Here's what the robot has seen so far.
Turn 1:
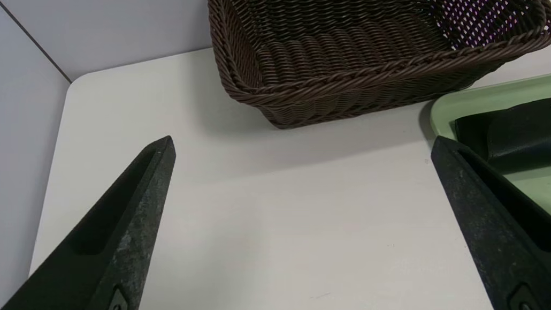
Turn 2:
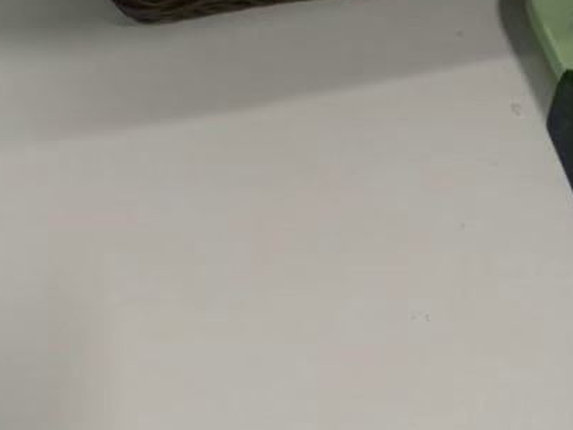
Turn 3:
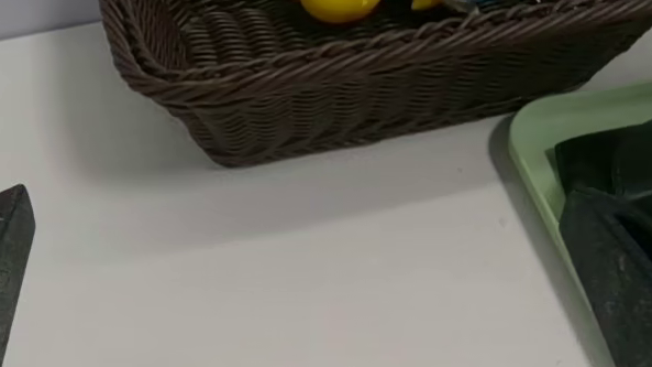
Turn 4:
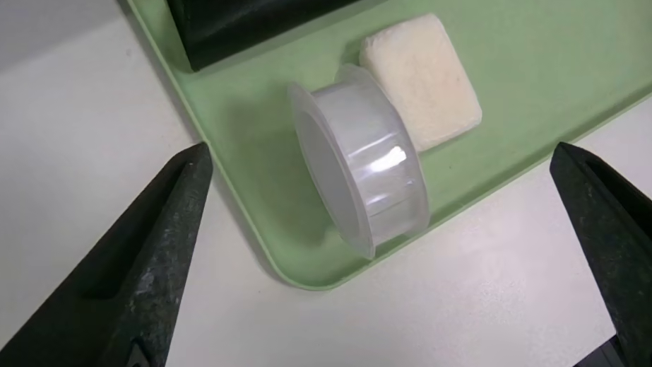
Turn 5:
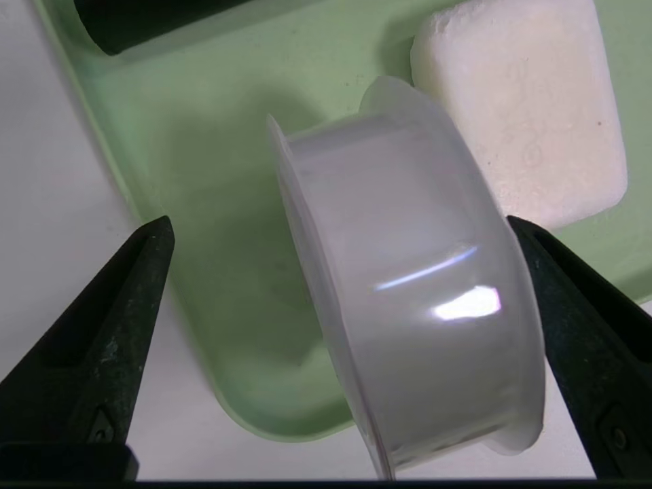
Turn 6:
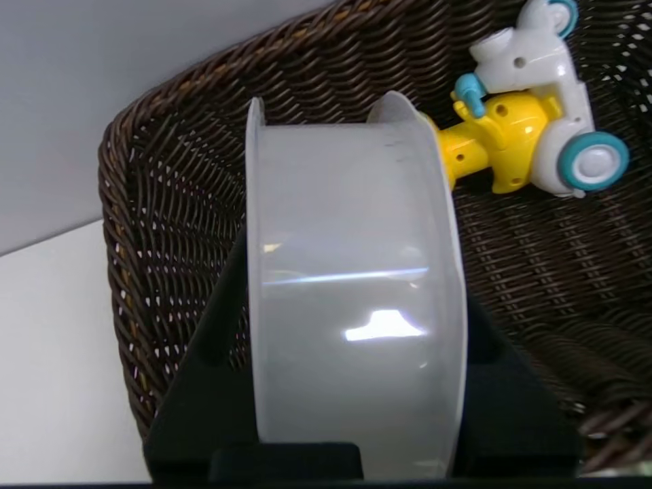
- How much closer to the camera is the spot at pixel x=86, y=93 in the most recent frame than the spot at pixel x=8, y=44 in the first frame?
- 6.5 inches
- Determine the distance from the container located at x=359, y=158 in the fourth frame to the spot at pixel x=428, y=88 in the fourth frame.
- 4.2 inches
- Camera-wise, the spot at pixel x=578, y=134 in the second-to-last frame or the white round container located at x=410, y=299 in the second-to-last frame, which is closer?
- the white round container located at x=410, y=299 in the second-to-last frame
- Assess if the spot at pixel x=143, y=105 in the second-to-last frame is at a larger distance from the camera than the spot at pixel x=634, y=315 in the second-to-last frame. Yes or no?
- yes
